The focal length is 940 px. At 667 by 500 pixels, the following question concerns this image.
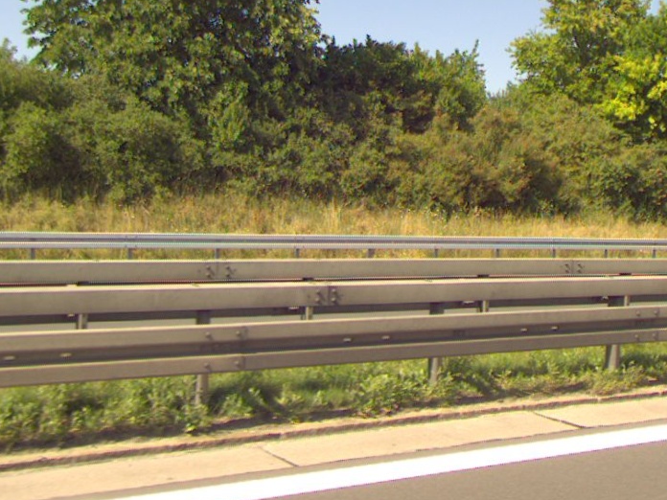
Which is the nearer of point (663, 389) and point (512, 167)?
point (663, 389)

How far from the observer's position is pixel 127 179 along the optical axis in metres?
25.1

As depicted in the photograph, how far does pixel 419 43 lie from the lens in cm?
3395

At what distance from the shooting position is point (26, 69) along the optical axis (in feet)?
80.1

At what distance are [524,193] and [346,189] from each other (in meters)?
6.90

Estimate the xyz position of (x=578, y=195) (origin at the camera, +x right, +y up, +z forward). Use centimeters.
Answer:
(878, 189, 3390)

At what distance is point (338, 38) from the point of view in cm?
3349

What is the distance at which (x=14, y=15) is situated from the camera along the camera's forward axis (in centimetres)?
2930

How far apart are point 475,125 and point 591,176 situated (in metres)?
5.22

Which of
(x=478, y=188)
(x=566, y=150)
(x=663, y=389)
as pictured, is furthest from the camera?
(x=566, y=150)

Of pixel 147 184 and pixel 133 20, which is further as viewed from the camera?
pixel 133 20

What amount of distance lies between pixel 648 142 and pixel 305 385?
32.4 meters

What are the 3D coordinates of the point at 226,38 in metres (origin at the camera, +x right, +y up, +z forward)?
(-3.26, 6.19, 28.42)

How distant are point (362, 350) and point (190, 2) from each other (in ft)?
75.9

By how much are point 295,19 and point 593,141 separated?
1257cm

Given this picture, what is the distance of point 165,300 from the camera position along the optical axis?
20.5ft

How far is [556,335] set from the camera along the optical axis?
7758 mm

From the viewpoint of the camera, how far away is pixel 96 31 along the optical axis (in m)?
28.6

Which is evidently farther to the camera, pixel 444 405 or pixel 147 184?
pixel 147 184

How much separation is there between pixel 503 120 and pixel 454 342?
2711 centimetres

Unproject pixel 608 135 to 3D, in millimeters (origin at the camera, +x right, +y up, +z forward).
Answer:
(10211, 4118, 35046)

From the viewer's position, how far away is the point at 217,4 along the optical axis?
2911cm

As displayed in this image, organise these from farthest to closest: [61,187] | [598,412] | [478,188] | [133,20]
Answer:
[478,188], [133,20], [61,187], [598,412]
